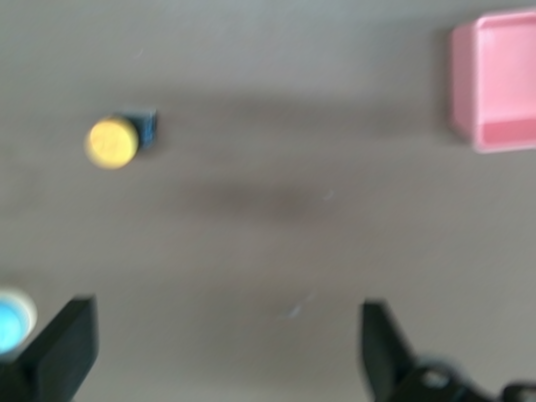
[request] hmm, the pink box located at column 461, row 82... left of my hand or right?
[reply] right
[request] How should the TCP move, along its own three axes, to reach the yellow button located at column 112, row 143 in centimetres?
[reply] left by 10.8 cm, then up by 4.0 cm, then forward by 20.8 cm
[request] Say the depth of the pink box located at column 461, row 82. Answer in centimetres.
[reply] around 40.1 cm
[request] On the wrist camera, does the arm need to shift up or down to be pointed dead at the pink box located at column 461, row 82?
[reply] up
